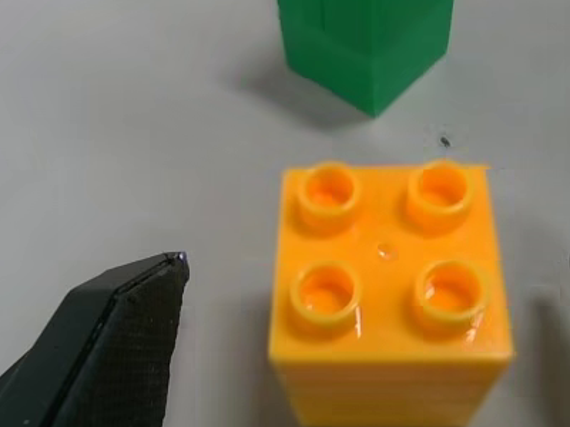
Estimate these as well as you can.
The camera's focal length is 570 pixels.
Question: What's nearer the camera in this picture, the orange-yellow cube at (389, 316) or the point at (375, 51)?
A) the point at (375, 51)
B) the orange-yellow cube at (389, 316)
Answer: B

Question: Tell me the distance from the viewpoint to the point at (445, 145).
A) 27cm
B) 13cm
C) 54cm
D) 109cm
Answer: B

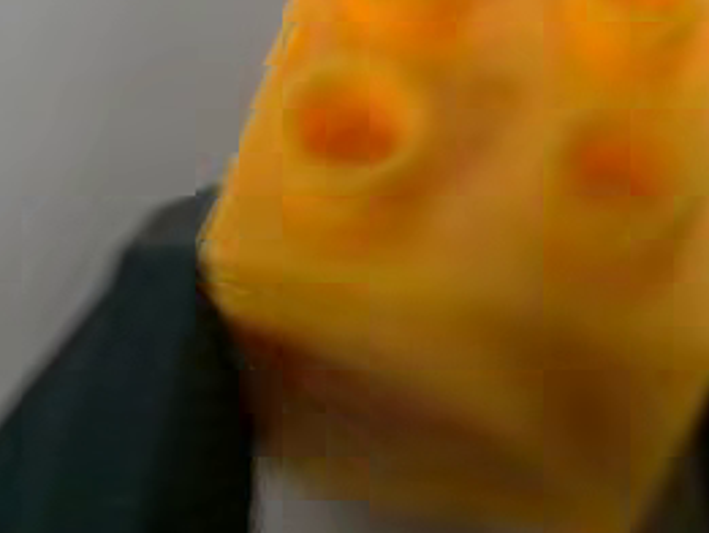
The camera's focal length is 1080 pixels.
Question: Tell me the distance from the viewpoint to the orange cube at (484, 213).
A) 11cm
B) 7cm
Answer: B

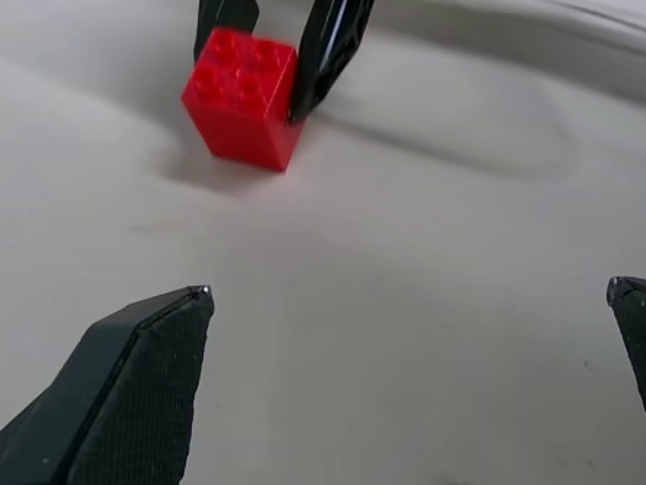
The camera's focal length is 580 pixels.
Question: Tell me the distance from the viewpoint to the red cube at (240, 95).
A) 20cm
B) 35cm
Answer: A

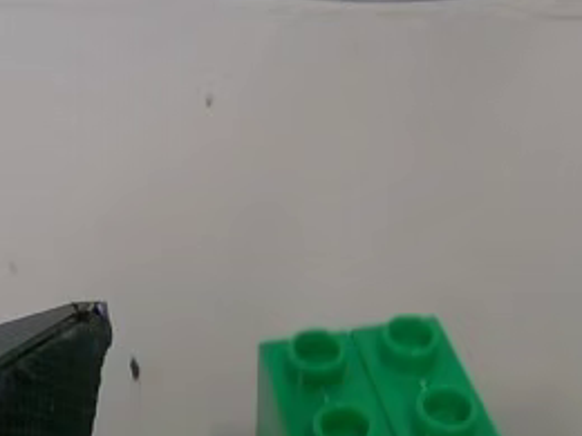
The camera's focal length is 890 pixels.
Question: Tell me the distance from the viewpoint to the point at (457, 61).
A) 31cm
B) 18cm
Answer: A

